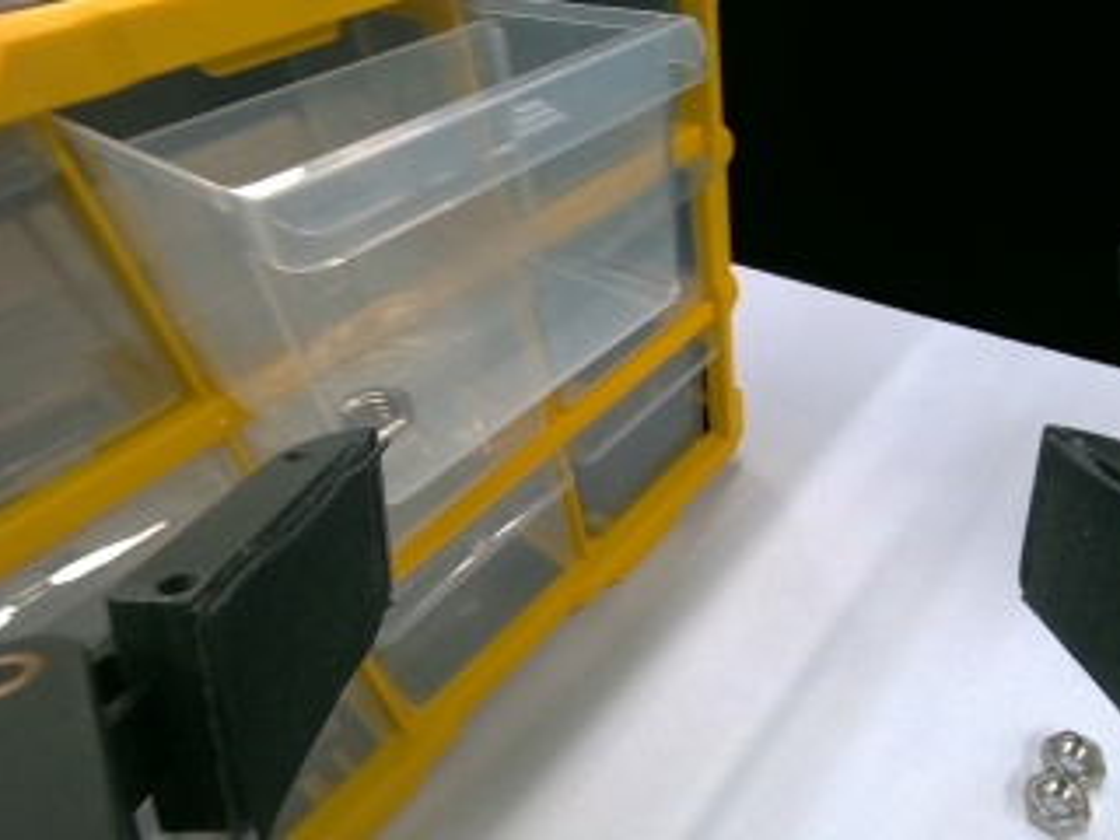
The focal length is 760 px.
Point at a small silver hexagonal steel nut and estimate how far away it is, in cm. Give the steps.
Position in the image: (1055, 803)
Endpoints: (1027, 803), (1086, 803)
Apparent span = 1086 - 1027 = 59 px
True span ≈ 2.2 cm
Distance = focal length * true span / apparent span = 760 * 2.2 / 59 = 28.3 cm
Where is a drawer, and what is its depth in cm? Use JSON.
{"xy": [26, 365], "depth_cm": 18.4}
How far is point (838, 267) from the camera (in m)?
1.393
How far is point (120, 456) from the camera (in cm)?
20.3
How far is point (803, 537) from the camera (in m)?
0.427
